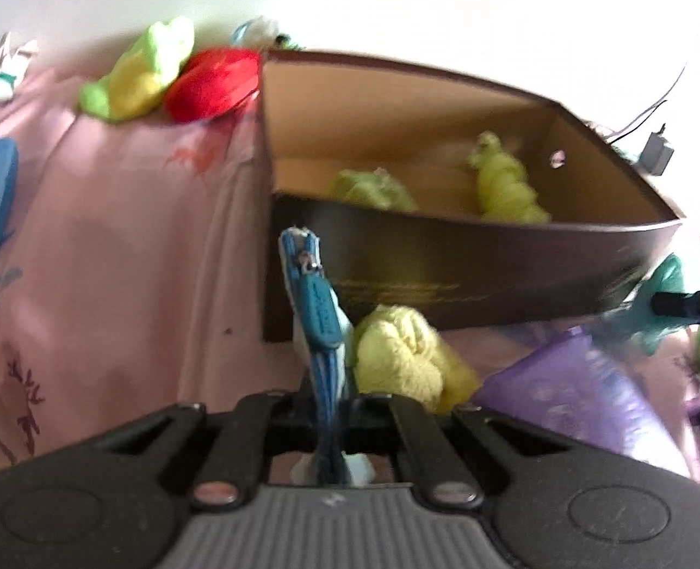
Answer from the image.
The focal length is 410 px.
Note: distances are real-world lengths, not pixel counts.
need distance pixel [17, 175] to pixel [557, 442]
17.5 in

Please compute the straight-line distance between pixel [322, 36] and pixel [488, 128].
11.8 in

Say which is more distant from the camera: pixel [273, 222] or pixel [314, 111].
Pixel [314, 111]

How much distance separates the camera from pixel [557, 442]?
2.8 in

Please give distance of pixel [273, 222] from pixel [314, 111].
8.3 in

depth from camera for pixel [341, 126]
13.8 in

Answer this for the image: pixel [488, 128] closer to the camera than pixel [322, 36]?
Yes

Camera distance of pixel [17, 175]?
11.2 in

